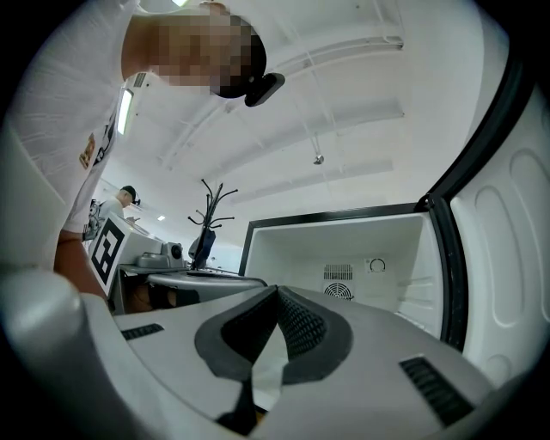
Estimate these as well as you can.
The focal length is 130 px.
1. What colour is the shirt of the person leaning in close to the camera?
The shirt is white.
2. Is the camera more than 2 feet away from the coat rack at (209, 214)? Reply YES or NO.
YES
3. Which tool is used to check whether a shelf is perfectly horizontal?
A spirit level
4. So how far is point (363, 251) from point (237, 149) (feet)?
12.0
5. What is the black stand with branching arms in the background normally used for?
Hanging coats and hats
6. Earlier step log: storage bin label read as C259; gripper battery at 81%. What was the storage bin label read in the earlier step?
The storage bin label was read as C259.
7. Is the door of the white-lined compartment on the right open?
Yes, the door is open.
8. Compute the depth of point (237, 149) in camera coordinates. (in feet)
10.4
